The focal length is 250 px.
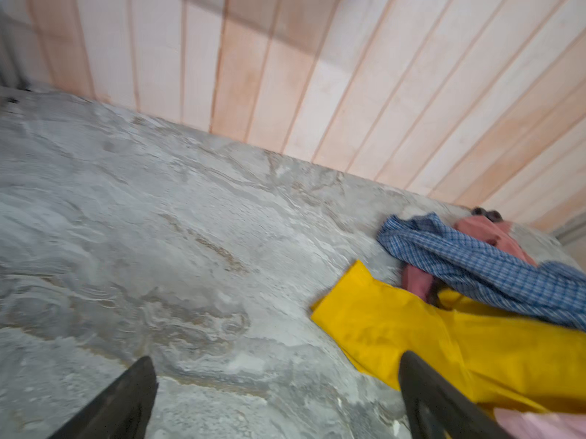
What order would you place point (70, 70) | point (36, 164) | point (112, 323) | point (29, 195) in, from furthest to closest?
1. point (70, 70)
2. point (36, 164)
3. point (29, 195)
4. point (112, 323)

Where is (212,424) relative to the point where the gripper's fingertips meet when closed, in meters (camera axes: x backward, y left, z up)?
(-0.099, 0.059, -0.103)

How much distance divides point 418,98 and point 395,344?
1.208 ft

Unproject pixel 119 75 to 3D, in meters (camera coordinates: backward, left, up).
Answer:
(-0.367, 0.268, 0.208)

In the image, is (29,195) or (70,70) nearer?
(29,195)

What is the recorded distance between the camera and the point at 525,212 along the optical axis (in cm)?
64.1

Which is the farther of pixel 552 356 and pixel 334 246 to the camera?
pixel 334 246

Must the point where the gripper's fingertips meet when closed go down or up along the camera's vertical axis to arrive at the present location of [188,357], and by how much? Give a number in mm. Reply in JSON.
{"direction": "down", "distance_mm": 63}

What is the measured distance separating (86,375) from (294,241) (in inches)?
9.56

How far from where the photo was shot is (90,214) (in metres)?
0.255

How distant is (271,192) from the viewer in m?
0.379

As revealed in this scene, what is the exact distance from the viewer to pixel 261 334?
0.249 metres

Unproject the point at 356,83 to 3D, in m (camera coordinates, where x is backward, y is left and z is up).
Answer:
(-0.408, -0.101, 0.203)

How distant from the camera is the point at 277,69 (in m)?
0.383

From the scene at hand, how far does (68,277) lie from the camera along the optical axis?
0.697 ft

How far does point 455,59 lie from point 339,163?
22.5 centimetres

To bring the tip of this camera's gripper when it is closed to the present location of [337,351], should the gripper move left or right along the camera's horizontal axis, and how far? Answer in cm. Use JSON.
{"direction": "right", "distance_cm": 5.5}

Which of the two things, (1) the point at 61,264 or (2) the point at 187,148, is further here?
(2) the point at 187,148

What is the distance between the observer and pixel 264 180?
1.279 ft

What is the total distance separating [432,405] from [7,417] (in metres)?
0.261

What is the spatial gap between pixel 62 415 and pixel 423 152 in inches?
23.60

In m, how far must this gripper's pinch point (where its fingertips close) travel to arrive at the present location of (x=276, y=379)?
0.164

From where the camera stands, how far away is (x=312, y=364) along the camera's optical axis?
0.251 meters

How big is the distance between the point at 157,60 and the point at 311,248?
0.345 meters

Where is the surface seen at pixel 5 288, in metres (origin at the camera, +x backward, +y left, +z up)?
(-0.191, 0.244, -0.055)

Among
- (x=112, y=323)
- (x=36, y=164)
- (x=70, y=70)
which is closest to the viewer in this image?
(x=112, y=323)

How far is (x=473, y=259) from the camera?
0.307 m
